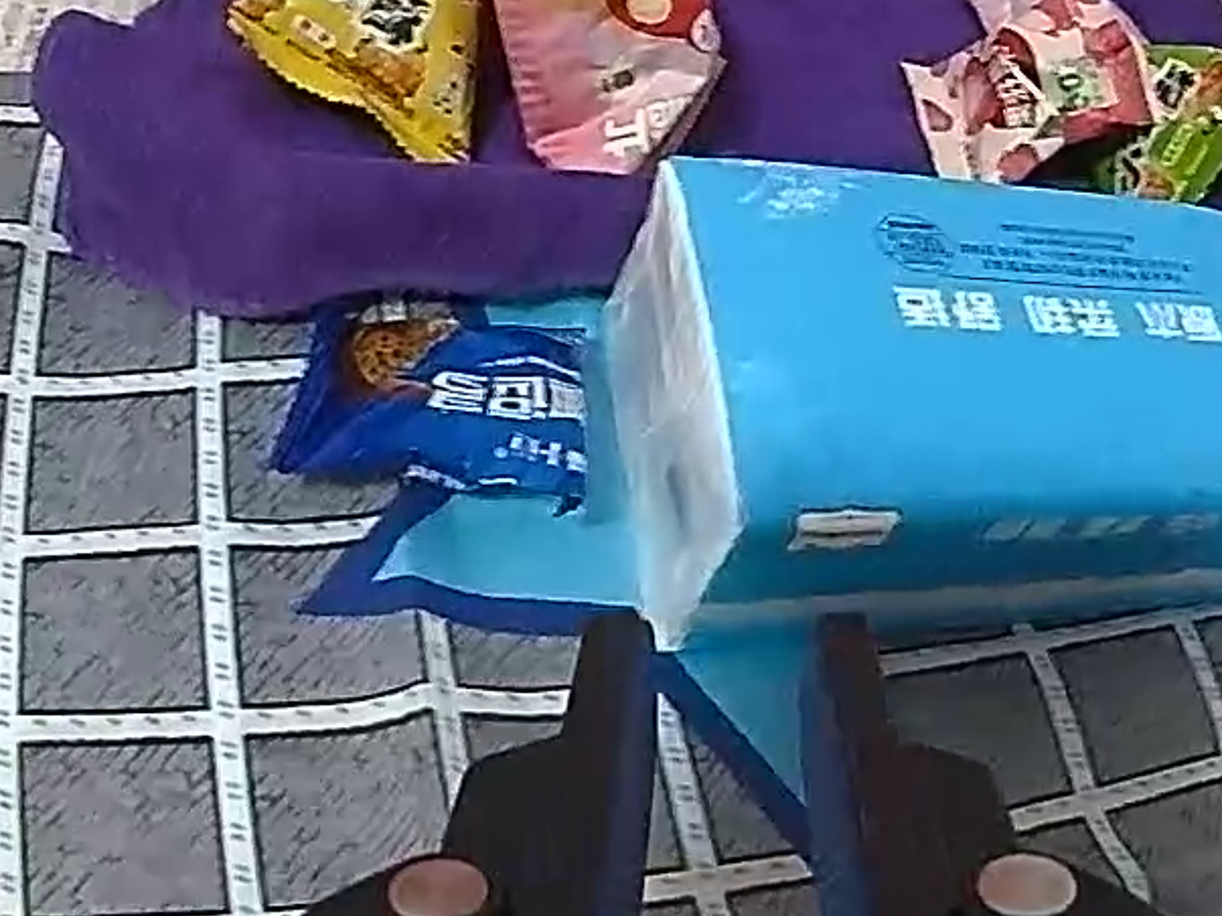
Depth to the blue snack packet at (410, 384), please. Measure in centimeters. About 24.1 cm
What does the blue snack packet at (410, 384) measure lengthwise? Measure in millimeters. About 58 mm
